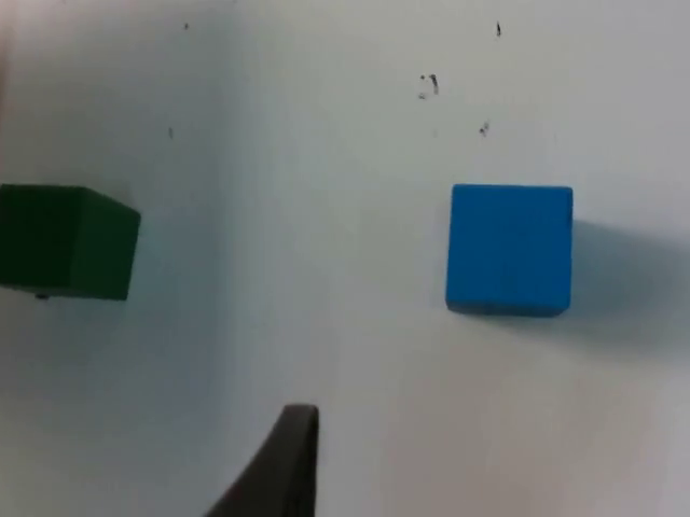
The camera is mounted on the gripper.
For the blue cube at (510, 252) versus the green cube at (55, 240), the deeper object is the green cube.
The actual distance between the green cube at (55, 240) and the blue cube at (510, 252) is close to 0.206 metres.
